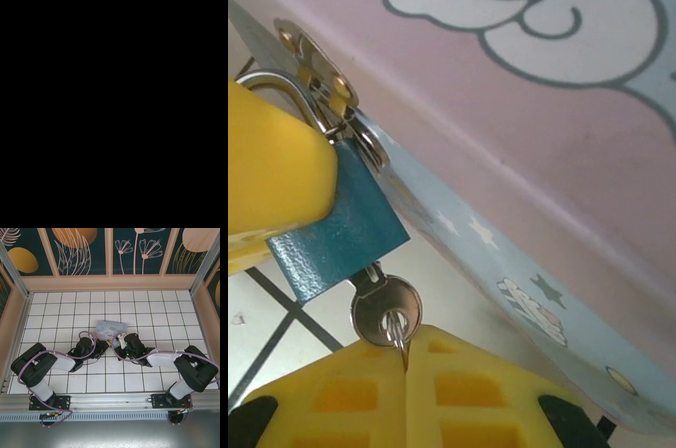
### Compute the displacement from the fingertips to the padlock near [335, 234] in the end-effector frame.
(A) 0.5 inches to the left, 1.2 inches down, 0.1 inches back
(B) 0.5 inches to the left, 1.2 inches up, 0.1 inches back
B

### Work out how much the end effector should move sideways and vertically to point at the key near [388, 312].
0.2 inches to the left, 0.5 inches up.

